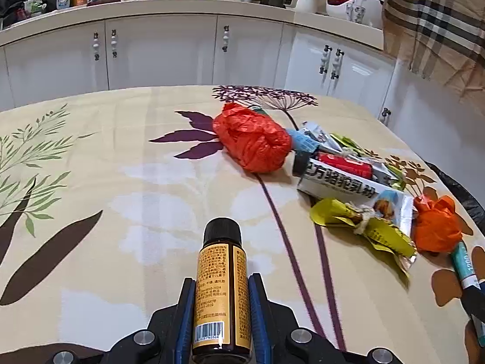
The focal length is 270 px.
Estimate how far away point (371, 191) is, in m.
0.174
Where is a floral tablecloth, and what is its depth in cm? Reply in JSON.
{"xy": [64, 231], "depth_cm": 15.9}
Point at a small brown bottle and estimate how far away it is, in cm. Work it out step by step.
Pixel: (220, 254)
Edge pixels: (195, 291), (248, 294)
Size in pixels = sqrt((248 - 195)**2 + (294 - 291)**2) = 53 px
Physical size ~ 2.2 cm
Depth = focal length * physical size / size in pixels = 270 * 2.2 / 53 = 11.2 cm
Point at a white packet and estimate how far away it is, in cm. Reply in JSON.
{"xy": [341, 185], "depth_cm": 17.8}
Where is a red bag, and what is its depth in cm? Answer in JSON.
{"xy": [253, 139], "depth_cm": 20.0}
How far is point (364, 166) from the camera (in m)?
0.206
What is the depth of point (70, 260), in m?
0.144
